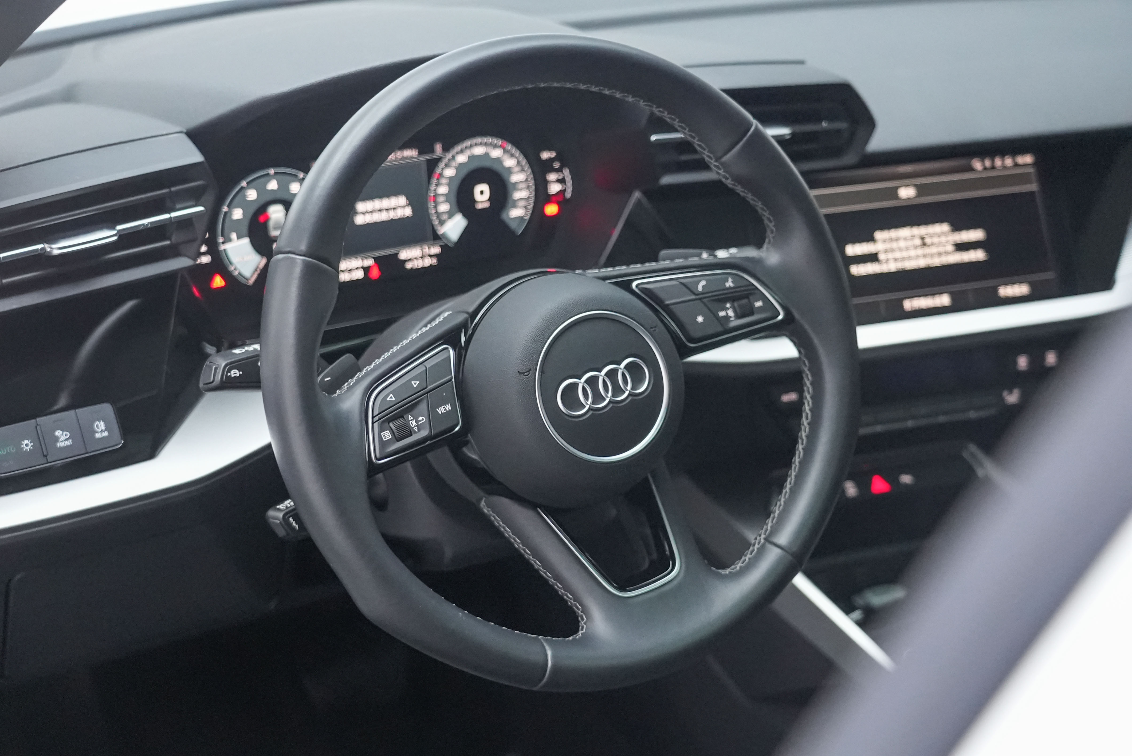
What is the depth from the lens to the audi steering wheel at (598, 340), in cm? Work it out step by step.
Edges: (560, 37), (560, 689)
True size across the view ≈ 37.7 cm
Size in pixels = 689 − 37 = 652 px
Focal length ≈ 1630 px
Depth = focal length × true size / size in pixels = 1630 × 37.7 / 652 = 94.3 cm
